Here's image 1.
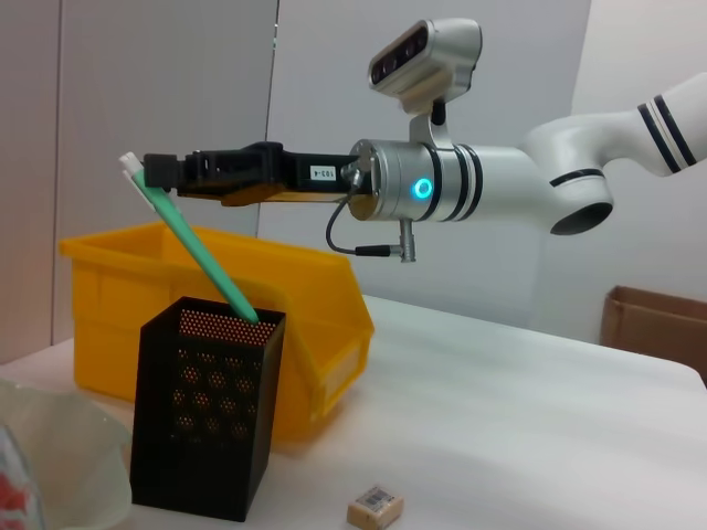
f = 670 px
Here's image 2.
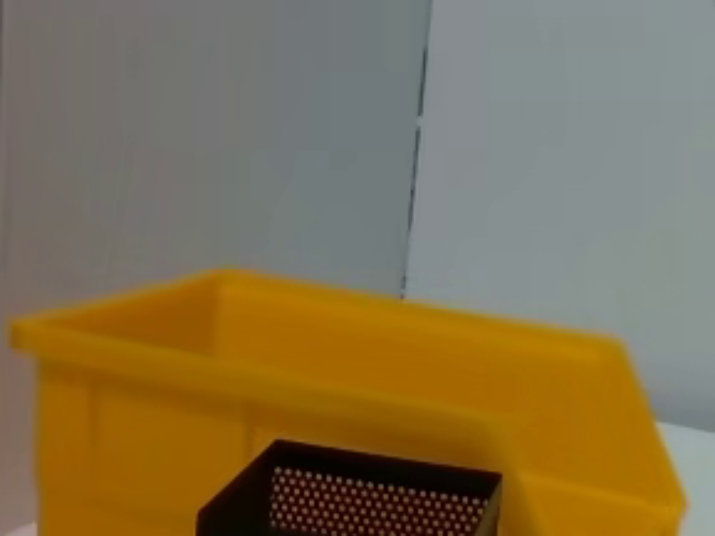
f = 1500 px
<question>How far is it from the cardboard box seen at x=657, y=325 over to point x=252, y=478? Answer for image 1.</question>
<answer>Approximately 2575 mm.</answer>
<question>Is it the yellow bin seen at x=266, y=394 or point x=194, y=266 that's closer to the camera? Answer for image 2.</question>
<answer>The yellow bin seen at x=266, y=394 is nearer.</answer>
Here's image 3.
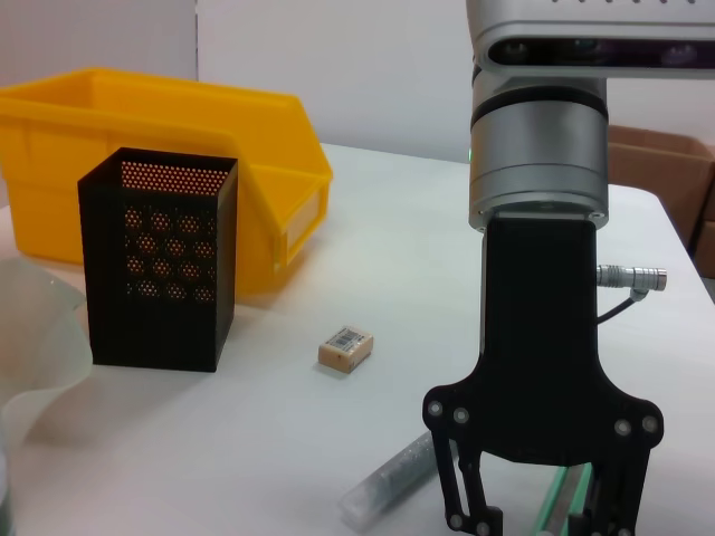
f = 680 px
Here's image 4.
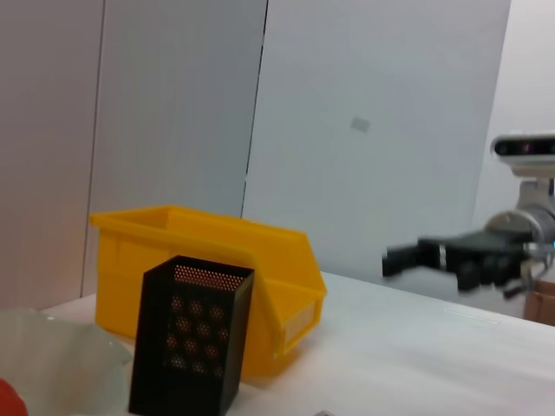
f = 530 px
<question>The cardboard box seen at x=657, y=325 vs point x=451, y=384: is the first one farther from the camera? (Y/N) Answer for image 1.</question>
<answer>Y</answer>
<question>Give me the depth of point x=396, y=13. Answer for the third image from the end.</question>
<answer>Depth: 932 mm.</answer>
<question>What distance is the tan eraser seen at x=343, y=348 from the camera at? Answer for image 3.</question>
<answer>It's 410 mm away.</answer>
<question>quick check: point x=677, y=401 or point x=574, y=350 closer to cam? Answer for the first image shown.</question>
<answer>It looks like point x=677, y=401 is nearer.</answer>
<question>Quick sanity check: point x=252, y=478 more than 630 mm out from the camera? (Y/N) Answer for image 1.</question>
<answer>N</answer>
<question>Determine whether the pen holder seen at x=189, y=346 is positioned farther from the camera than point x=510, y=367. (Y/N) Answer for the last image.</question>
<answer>N</answer>
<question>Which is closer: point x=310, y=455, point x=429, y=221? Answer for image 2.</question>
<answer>Point x=310, y=455 is closest.</answer>
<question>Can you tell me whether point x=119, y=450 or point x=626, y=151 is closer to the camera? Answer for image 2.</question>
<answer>Point x=119, y=450, I think.</answer>
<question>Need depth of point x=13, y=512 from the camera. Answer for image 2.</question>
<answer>About 666 mm.</answer>
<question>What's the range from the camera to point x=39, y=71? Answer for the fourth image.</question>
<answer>532 mm or so.</answer>
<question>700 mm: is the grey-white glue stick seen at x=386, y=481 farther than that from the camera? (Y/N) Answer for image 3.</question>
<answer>N</answer>
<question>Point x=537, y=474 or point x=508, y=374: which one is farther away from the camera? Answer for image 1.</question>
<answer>Point x=508, y=374 is further away.</answer>
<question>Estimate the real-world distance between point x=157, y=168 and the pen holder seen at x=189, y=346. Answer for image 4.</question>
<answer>I'd say 389 mm.</answer>
